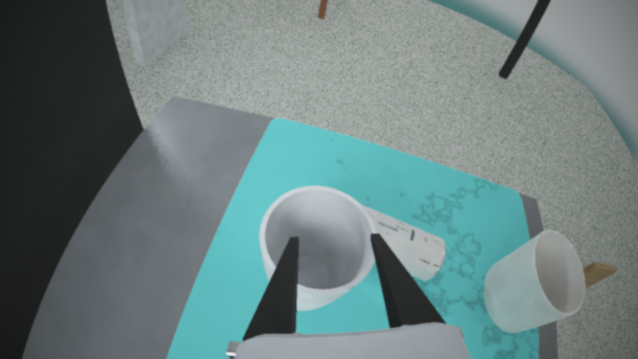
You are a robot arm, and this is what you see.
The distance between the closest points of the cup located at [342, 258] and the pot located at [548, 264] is 198 mm.
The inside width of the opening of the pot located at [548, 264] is 108 mm.
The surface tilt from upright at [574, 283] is 0 deg.
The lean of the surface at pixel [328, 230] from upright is 4 deg.
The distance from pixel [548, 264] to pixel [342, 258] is 309 mm.
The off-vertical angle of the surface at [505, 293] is 0 deg.
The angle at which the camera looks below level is 53 deg.
